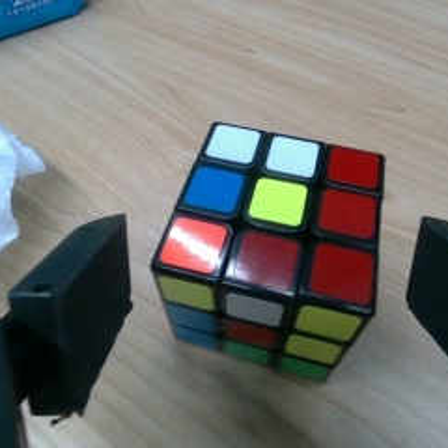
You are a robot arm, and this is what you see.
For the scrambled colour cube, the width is 0.05 m.
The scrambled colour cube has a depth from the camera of 0.09 m.
